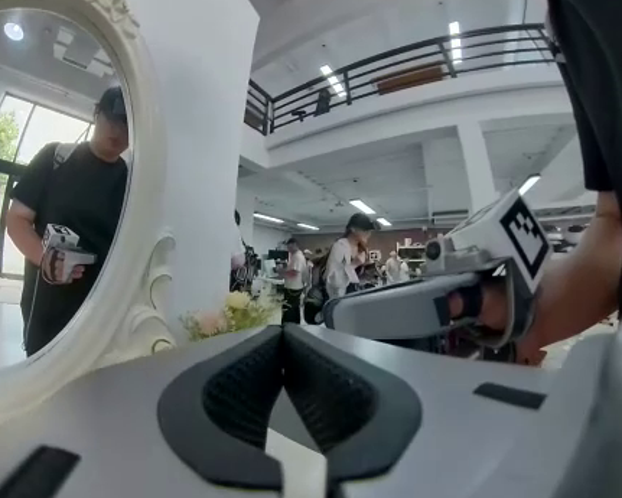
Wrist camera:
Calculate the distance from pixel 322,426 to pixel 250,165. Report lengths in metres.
Straight line: 3.07 meters.
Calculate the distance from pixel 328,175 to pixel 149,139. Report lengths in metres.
Straight line: 3.61 meters.
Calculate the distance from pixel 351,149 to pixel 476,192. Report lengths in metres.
Straight line: 1.43 meters.
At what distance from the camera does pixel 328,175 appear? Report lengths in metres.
Its depth is about 3.64 meters.
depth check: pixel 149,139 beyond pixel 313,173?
no
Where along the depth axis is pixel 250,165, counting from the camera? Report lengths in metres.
I'd say 2.77 meters.
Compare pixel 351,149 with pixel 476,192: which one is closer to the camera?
Pixel 476,192, I think.
